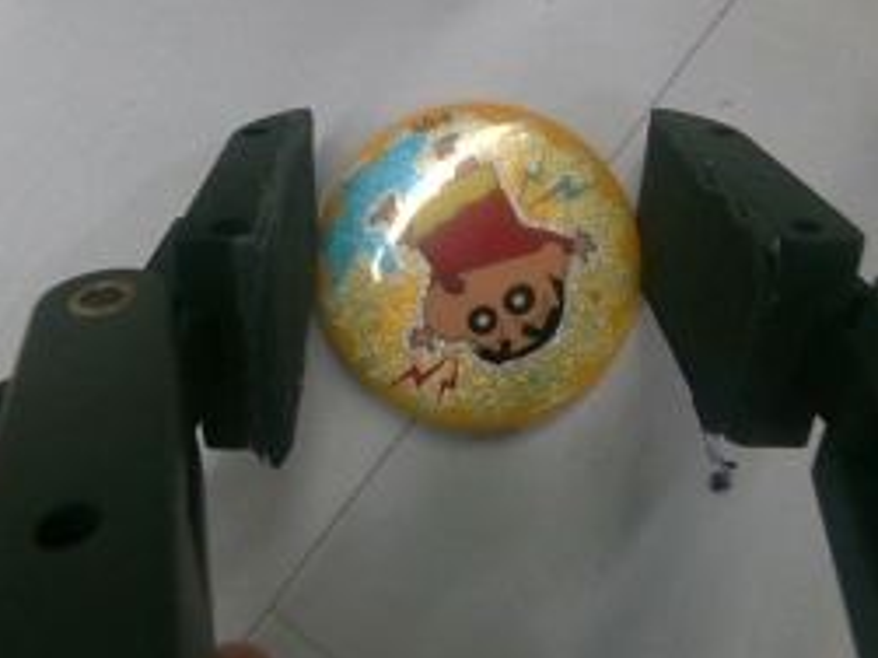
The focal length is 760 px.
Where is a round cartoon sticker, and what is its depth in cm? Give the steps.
Pixel: (477, 271)
Edges: (479, 106), (479, 428)
Size in the image = 428 - 106 = 322 px
Actual size ≈ 4.0 cm
Depth = focal length · actual size / size in the image = 760 · 4.0 / 322 = 9.4 cm
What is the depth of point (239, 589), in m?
0.10
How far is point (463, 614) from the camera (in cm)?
10.2
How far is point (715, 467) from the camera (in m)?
0.10
